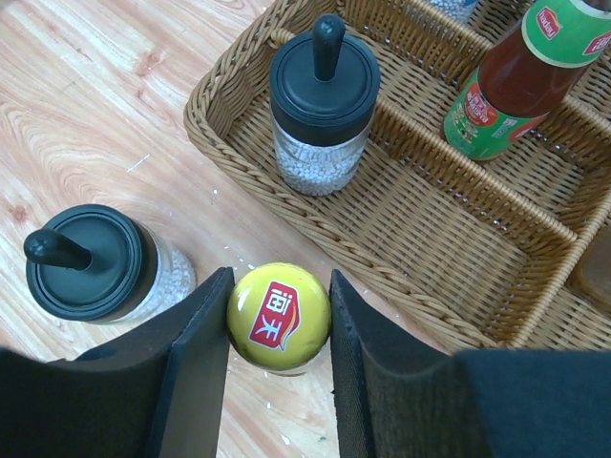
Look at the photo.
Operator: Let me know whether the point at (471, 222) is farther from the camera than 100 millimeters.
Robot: yes
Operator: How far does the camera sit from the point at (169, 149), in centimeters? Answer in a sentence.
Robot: The camera is separated from the point at (169, 149) by 34.3 centimeters.
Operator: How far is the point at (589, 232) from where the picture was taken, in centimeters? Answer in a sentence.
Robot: From the lens, the point at (589, 232) is about 26.4 centimeters away.
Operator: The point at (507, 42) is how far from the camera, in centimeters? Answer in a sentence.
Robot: The z-distance from the camera to the point at (507, 42) is 22.8 centimeters.
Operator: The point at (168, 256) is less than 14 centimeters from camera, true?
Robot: no
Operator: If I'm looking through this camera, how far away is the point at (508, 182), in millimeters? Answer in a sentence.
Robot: The depth of the point at (508, 182) is 331 millimeters.
